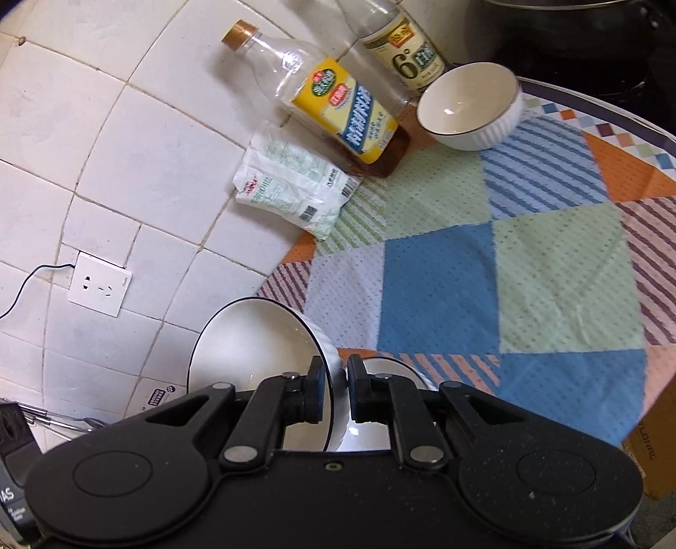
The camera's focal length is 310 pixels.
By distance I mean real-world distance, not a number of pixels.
How far from the point at (480, 349) is the point at (271, 34)? Tell me briefly. Roughly 15.9 inches in a straight line.
From the camera, how far is the point at (271, 34)? Tell me briefly. Around 10.8 inches.
The point at (330, 223) vs the point at (398, 424), which is nearer the lens? Tell me briefly. The point at (398, 424), I think.
What's the camera depth reading for the point at (215, 349)? Tell me briefly. The camera is 7.4 inches from the point at (215, 349).
Give the depth of the point at (480, 349) relative to the camera. Tell me briefly. Roughly 9.4 inches.
i need the depth for the point at (327, 202)
Tell me briefly. 15.2 inches or so.
i need the depth for the point at (160, 263)
Tell me briefly. About 15.9 inches.
